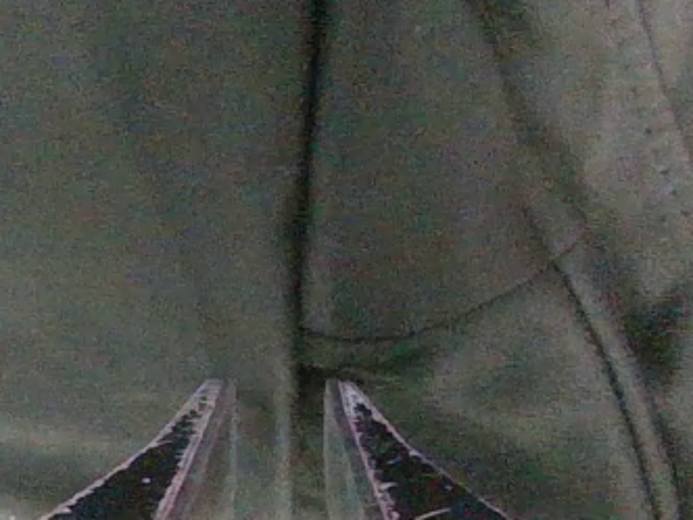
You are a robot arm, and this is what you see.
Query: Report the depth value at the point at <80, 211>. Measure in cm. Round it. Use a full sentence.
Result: From the viewpoint of this photo, the point at <80, 211> is 15 cm away.
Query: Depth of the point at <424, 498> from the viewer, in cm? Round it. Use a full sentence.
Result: The point at <424, 498> sits 9 cm from the camera.
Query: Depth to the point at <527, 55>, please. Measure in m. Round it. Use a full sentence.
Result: The z-distance from the camera to the point at <527, 55> is 0.13 m.
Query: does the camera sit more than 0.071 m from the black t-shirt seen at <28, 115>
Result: Yep.
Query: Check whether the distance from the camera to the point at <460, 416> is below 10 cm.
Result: Nope.
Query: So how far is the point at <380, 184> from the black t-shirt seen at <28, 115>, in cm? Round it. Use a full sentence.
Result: The segment joining the point at <380, 184> and the black t-shirt seen at <28, 115> has a length of 7 cm.
